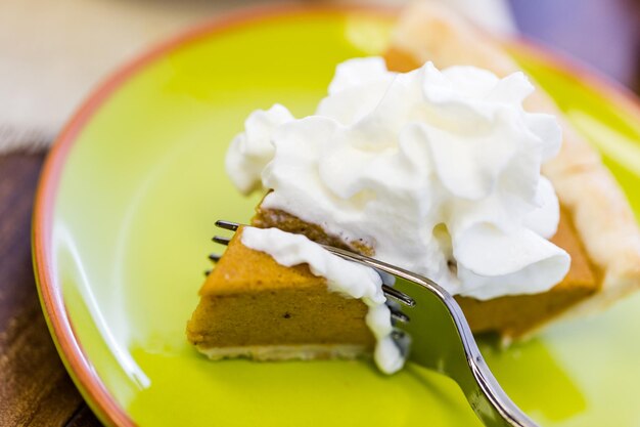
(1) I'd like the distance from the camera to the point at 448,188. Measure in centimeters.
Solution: 26.2 cm
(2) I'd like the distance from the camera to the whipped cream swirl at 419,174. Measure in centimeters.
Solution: 26.3 cm
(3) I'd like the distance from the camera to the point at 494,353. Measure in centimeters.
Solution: 30.3 cm
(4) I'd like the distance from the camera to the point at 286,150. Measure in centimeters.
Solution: 27.5 cm
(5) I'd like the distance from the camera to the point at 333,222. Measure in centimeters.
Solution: 27.2 cm
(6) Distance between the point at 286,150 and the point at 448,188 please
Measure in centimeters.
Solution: 4.1 cm
